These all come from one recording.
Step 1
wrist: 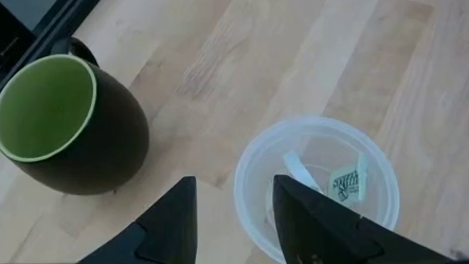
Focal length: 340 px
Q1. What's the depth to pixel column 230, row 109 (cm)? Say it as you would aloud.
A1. thirty-three centimetres

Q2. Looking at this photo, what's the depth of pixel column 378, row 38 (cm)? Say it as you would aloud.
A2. thirty-four centimetres

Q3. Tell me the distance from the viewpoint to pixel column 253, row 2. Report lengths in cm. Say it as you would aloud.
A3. thirty-eight centimetres

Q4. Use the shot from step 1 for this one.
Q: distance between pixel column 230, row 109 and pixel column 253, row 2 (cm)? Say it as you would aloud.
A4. thirteen centimetres

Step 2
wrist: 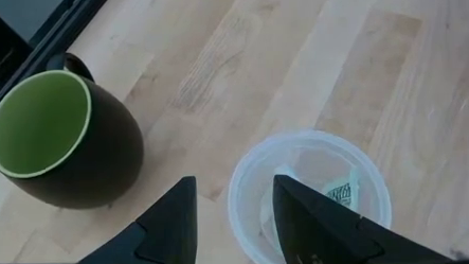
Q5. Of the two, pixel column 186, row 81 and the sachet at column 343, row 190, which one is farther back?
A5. pixel column 186, row 81

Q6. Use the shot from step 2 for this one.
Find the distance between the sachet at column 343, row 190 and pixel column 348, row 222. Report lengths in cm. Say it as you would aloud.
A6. nineteen centimetres

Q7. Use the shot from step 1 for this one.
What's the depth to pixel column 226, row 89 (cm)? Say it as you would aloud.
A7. thirty-four centimetres

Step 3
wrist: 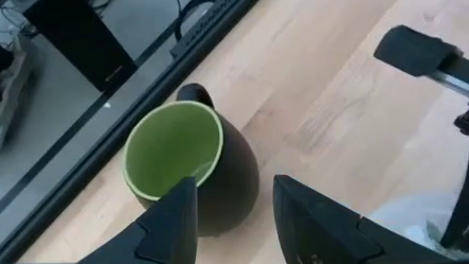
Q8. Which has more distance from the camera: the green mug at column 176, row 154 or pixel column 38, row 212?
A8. pixel column 38, row 212

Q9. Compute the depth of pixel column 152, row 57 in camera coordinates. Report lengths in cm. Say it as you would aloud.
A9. one hundred eighty-nine centimetres

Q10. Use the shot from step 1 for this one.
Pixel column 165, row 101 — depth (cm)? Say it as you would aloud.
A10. thirty-four centimetres

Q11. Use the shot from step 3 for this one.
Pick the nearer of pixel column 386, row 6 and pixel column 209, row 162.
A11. pixel column 209, row 162

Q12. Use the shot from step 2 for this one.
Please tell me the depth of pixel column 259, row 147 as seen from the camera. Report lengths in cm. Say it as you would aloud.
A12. twenty-six centimetres

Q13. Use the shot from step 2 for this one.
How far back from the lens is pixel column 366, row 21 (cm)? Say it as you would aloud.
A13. thirty-six centimetres

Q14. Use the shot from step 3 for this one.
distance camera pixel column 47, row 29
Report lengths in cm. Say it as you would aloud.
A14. one hundred forty-eight centimetres

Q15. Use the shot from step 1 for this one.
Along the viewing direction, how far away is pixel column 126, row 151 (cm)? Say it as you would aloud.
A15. twenty-six centimetres

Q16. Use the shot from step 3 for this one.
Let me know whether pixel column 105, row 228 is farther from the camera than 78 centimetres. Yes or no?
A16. no

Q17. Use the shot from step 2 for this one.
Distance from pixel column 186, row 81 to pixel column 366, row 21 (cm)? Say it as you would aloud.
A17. nineteen centimetres

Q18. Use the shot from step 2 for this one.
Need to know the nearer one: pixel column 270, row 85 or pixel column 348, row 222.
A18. pixel column 348, row 222

